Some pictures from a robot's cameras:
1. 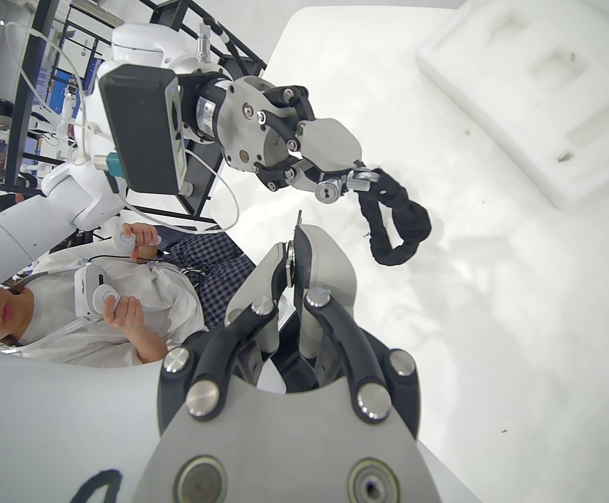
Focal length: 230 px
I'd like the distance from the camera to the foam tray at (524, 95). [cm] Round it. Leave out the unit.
26
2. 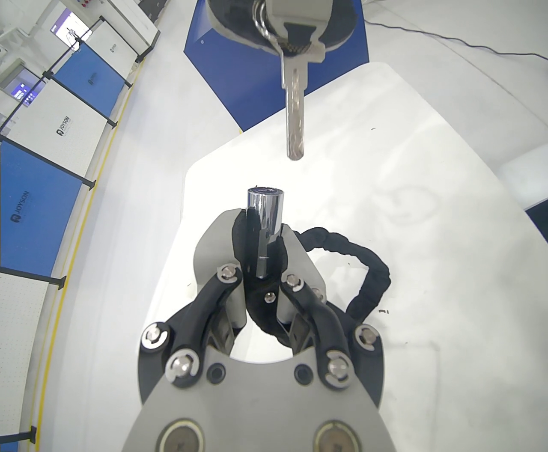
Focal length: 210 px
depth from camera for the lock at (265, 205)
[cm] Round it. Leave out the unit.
11
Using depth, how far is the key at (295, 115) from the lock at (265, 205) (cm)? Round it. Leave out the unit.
4
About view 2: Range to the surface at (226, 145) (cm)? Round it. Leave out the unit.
60
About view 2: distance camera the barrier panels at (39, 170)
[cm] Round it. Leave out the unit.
245
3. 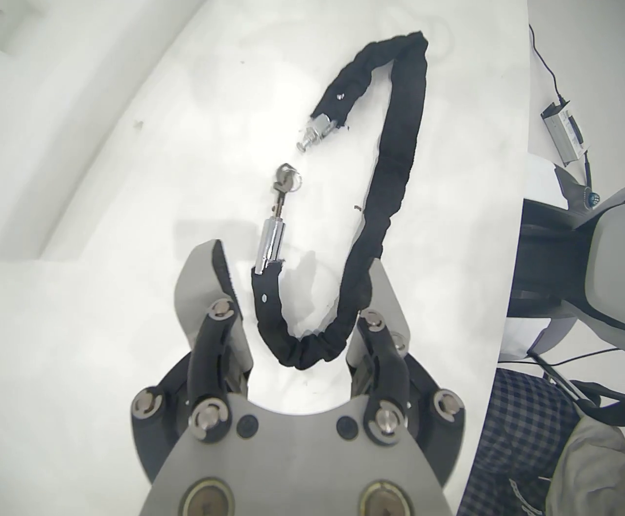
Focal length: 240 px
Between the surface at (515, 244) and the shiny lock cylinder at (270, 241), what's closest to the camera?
shiny lock cylinder at (270, 241)
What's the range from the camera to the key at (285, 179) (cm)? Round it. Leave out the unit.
21
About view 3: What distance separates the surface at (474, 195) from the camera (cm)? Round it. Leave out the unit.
27
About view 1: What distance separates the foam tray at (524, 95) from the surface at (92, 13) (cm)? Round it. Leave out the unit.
543
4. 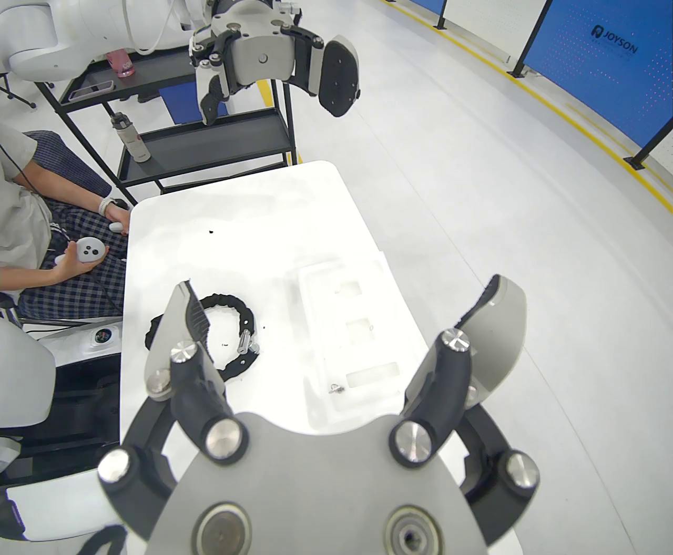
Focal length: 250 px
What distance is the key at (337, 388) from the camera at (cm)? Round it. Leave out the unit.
43
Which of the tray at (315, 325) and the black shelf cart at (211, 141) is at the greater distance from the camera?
black shelf cart
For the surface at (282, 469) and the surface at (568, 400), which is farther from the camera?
surface at (568, 400)
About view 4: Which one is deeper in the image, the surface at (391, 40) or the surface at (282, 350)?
surface at (391, 40)
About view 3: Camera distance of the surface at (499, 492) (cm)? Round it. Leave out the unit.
43
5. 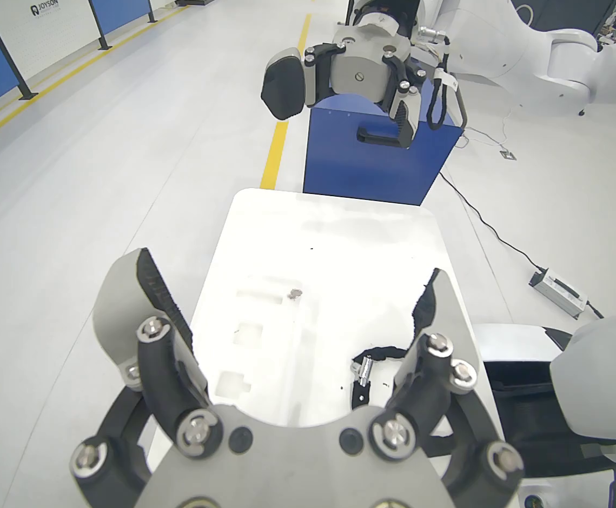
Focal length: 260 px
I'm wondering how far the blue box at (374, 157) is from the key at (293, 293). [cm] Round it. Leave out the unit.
48
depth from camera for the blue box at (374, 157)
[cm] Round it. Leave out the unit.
76
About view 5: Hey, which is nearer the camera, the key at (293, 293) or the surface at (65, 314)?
key at (293, 293)
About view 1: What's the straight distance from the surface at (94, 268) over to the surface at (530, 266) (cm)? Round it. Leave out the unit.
95
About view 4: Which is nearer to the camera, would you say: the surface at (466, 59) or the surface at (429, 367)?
surface at (429, 367)
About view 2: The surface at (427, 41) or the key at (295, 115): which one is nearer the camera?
key at (295, 115)
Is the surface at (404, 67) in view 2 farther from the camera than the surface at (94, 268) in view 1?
Yes
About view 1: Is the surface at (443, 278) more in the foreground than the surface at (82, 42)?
Yes
